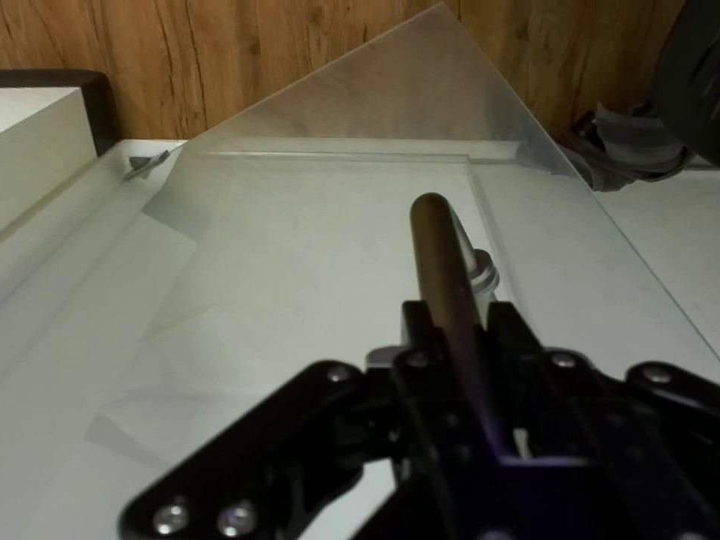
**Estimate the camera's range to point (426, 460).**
about 88 mm

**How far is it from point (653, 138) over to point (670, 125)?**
about 389 mm

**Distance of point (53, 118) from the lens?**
about 1007 mm

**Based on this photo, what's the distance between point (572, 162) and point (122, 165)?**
about 993 mm

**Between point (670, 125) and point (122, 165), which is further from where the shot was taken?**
point (122, 165)

